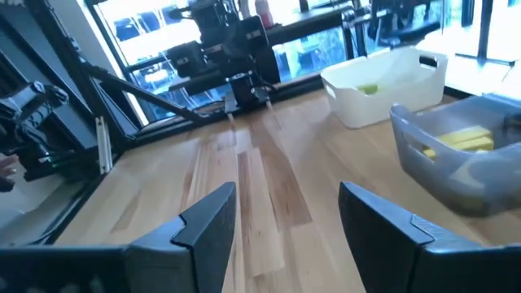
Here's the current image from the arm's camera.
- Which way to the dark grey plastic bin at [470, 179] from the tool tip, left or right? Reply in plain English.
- Aligning the TCP with the dark grey plastic bin at [470, 179] requires a shift to the right.
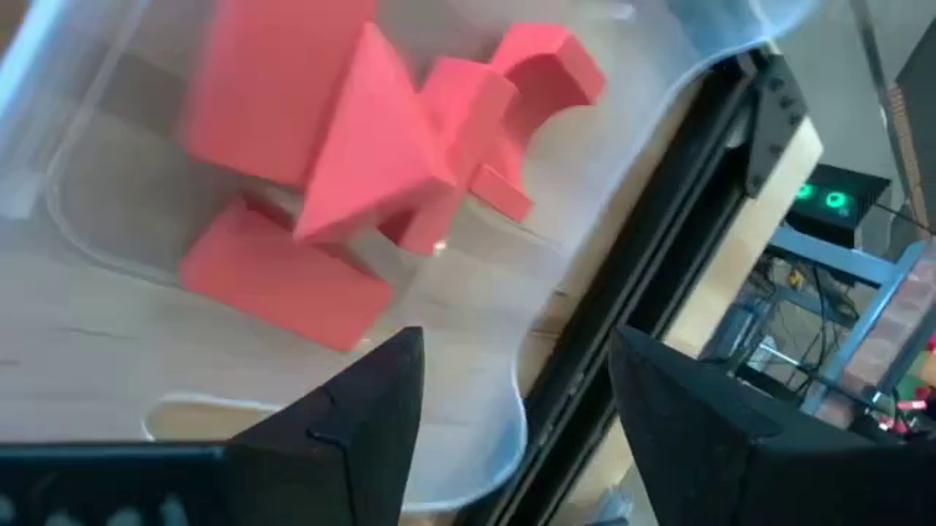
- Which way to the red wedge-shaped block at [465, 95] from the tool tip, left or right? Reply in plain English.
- Aligning the TCP with the red wedge-shaped block at [465, 95] requires a shift to the left.
